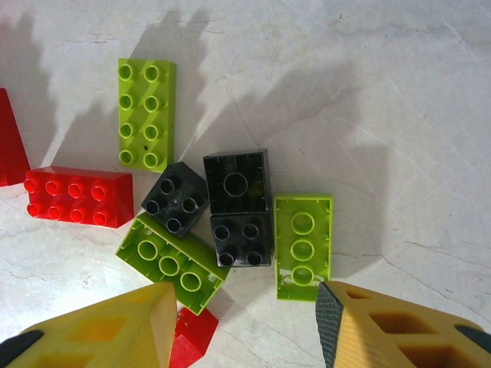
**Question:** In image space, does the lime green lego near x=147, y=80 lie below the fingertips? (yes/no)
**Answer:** no

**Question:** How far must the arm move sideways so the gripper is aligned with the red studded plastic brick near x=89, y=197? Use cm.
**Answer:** left: 9.5 centimetres

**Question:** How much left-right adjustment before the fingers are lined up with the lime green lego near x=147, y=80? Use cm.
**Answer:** left: 5.4 centimetres

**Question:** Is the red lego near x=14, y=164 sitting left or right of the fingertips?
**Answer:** left

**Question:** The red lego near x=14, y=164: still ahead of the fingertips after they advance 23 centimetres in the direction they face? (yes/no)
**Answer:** no

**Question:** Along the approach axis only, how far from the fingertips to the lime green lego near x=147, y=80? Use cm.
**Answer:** 10.5 centimetres

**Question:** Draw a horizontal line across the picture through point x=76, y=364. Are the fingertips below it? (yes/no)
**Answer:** no

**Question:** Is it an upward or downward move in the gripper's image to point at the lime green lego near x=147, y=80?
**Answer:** up

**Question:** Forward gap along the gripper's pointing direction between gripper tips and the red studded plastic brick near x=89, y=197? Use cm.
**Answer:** 9.2 centimetres

